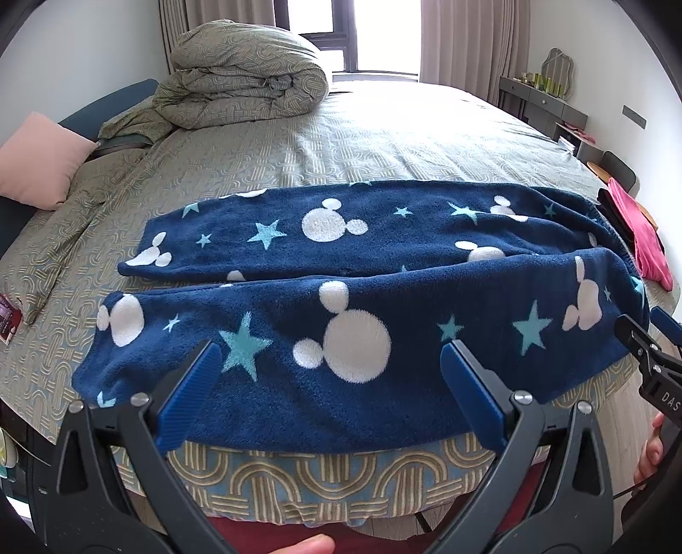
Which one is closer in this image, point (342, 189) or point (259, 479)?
point (259, 479)

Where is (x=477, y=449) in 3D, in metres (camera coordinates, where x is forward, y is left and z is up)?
(0.166, -0.130, -0.156)

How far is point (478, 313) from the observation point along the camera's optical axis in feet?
0.69

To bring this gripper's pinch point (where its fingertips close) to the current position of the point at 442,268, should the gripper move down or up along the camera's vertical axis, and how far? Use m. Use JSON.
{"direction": "up", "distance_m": 0.039}

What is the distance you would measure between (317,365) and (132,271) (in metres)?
0.30

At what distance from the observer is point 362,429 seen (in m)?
0.18

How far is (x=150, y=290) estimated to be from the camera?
28.0 cm

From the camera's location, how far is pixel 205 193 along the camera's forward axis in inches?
18.77

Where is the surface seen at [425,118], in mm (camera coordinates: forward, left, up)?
(758, -333, 541)

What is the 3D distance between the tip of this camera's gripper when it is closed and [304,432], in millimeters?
106

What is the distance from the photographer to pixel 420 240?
32.7cm

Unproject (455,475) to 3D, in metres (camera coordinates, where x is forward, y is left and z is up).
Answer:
(0.154, -0.107, -0.173)

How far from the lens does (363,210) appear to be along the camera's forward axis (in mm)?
379

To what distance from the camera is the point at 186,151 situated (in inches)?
26.03

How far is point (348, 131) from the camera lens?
0.65m

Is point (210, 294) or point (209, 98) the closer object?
point (210, 294)

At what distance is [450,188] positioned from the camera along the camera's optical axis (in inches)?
15.89

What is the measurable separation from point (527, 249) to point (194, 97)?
1.14 meters

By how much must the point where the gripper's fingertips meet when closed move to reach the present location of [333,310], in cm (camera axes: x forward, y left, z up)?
(10.8, -0.4, 0.1)

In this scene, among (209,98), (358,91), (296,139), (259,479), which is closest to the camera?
(259,479)

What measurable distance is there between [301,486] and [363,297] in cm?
17.8

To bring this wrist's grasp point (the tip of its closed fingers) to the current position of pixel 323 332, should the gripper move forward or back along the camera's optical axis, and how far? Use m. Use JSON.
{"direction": "forward", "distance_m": 0.104}

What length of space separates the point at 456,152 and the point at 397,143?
6.11 inches

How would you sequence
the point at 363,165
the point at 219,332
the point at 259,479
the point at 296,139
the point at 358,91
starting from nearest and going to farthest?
the point at 259,479 → the point at 219,332 → the point at 363,165 → the point at 296,139 → the point at 358,91

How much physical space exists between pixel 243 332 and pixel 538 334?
0.948 feet

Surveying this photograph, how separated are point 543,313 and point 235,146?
75.3cm

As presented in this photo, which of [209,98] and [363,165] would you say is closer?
[363,165]
